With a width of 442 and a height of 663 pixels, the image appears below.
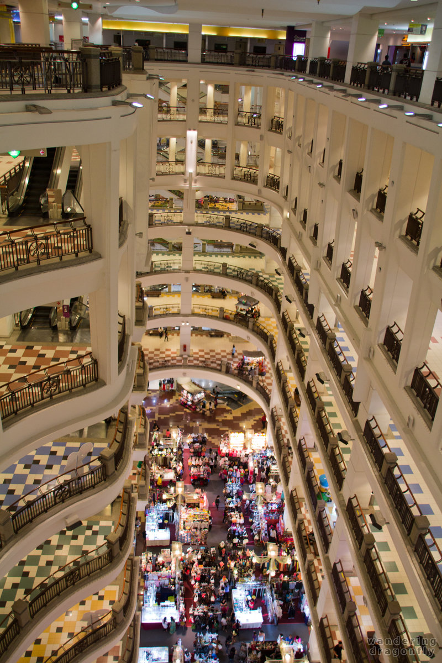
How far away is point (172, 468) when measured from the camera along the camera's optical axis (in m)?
22.6

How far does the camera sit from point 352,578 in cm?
1301

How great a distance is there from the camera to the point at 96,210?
855 cm

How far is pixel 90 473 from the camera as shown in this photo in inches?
398

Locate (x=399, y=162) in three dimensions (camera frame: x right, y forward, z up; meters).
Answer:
(2.86, 9.21, 2.71)

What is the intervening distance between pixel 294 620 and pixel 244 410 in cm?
1110

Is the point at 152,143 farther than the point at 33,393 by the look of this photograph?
Yes

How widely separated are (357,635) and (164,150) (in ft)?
77.2

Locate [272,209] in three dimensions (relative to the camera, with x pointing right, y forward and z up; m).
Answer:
(2.36, 26.55, 5.65)

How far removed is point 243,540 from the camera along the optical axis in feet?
64.5

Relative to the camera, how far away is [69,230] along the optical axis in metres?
8.53

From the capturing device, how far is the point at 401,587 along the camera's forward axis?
34.6ft

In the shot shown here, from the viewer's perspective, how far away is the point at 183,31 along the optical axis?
2509 centimetres

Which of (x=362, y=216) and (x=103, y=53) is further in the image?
(x=362, y=216)

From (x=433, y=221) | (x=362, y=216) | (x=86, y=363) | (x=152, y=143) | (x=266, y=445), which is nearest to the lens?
(x=433, y=221)

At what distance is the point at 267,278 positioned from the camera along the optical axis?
26.7 metres

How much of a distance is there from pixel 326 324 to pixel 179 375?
464 inches

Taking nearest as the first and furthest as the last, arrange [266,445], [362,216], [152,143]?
[362,216] → [152,143] → [266,445]

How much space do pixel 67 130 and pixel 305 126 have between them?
452 inches

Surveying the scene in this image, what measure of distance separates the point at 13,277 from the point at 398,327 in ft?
21.2

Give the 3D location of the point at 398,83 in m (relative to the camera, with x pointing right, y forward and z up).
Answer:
(3.15, 10.25, 4.41)

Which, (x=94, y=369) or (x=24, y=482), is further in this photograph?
(x=24, y=482)

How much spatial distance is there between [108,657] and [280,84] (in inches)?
716
